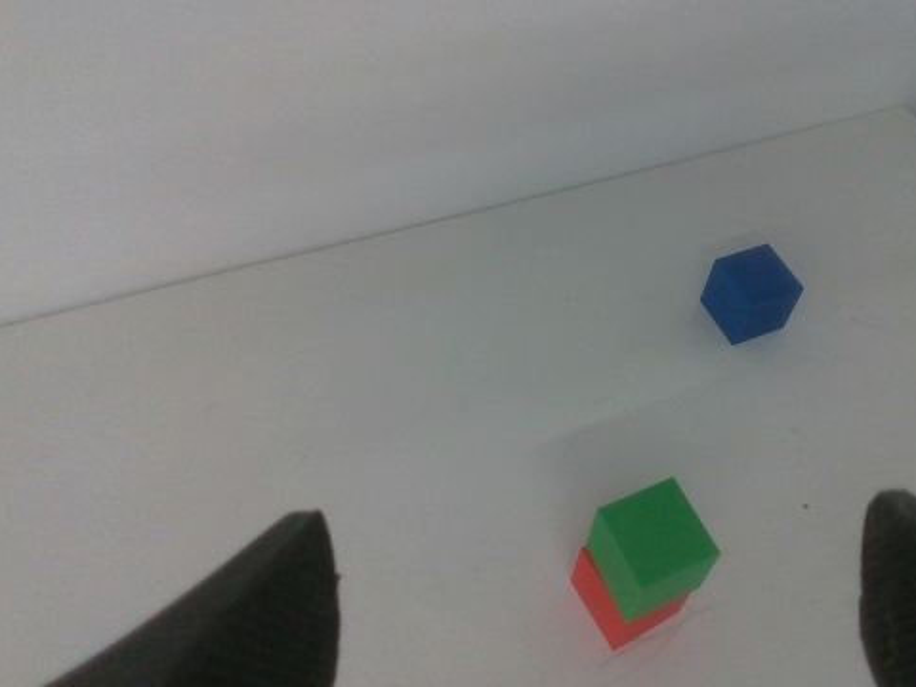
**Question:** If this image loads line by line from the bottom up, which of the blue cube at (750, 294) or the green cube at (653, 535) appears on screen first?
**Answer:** The green cube.

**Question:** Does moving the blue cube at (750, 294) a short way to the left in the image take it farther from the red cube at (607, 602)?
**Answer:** No.

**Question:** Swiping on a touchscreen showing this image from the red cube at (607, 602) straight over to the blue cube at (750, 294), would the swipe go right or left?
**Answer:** Right.

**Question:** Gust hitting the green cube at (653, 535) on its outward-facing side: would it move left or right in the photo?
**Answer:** Left.

